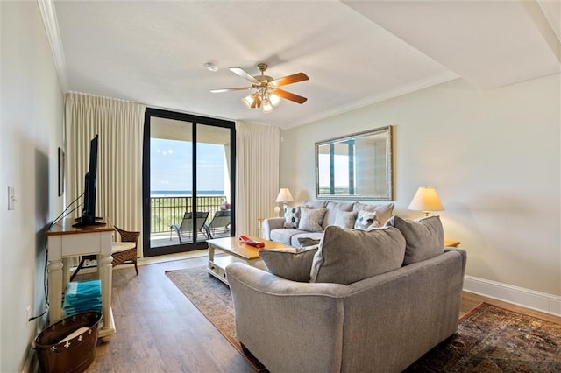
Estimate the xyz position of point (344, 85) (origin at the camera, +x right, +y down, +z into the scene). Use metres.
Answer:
(0.86, -1.37, 3.73)

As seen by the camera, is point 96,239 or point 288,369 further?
point 96,239

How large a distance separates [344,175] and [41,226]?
3960 mm

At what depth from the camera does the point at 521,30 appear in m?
1.94

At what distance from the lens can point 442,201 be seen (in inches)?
136

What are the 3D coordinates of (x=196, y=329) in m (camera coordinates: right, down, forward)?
(-0.70, 1.19, 2.29)

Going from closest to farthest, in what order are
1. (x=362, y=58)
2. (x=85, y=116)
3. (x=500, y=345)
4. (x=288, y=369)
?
(x=288, y=369)
(x=500, y=345)
(x=362, y=58)
(x=85, y=116)

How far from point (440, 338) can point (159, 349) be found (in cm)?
202

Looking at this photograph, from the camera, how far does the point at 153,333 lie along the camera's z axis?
2230mm

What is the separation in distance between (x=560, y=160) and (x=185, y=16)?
11.9 ft

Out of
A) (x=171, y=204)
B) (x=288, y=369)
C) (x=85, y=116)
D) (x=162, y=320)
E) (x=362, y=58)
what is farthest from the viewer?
(x=171, y=204)

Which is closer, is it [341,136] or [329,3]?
[329,3]

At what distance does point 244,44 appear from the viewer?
2639mm

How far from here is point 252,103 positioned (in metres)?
3.30

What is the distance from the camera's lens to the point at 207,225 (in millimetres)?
5508

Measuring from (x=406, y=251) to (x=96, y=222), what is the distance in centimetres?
251

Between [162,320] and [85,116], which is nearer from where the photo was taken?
[162,320]

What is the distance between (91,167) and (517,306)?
422 centimetres

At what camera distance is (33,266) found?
198 cm

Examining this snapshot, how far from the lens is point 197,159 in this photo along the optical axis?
530 cm

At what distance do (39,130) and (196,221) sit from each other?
3334mm

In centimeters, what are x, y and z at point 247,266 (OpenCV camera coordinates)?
(-22, 54, 186)

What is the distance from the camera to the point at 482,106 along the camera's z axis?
3.11 meters
